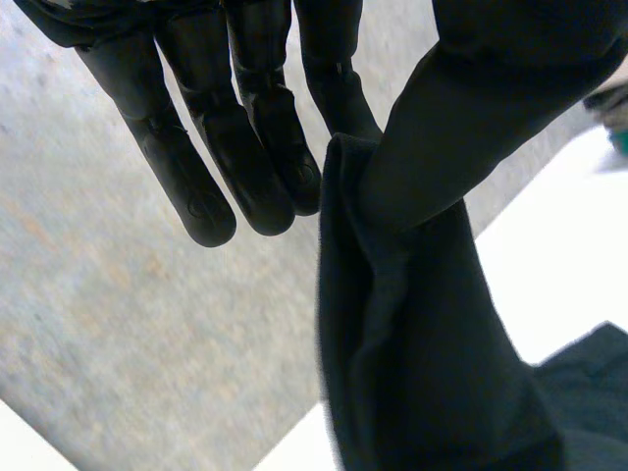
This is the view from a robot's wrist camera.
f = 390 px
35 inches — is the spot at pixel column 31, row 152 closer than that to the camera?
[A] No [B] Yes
B

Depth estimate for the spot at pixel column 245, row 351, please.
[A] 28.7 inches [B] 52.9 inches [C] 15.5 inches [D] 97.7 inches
A

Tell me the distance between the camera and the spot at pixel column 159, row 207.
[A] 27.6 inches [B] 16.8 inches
A

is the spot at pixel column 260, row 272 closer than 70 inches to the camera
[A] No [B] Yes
B

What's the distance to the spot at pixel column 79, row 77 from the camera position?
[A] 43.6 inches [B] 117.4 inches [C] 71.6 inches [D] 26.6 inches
D

